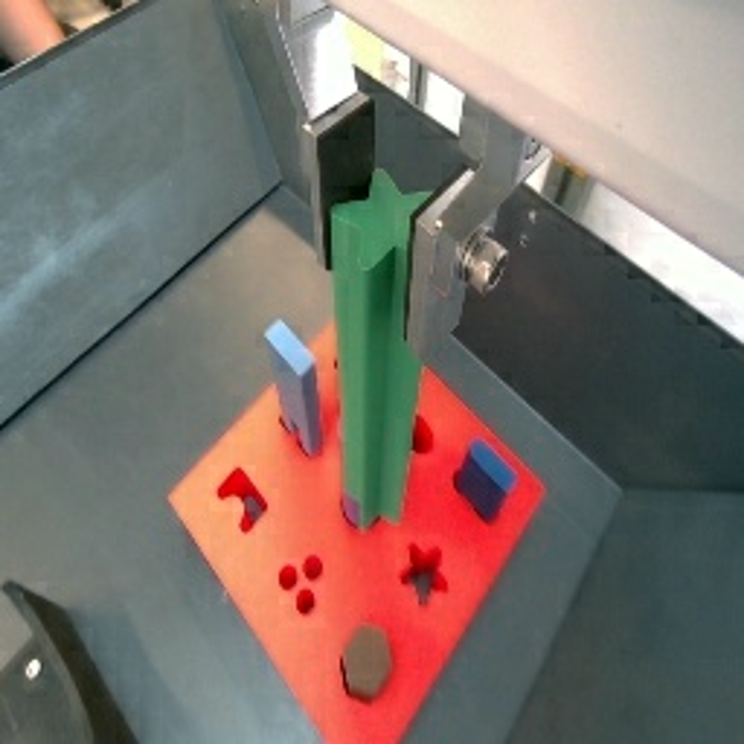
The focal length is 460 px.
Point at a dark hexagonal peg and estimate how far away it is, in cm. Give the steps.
Pixel: (364, 664)
Edge pixels: (341, 664), (390, 664)
Span in the image = 390 - 341 = 49 px
Real span ≈ 3.2 cm
Distance from the camera = focal length × real span / span in the image = 460 × 3.2 / 49 = 30.0 cm
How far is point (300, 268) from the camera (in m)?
0.55
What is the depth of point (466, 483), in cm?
37.3
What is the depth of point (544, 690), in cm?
36.0
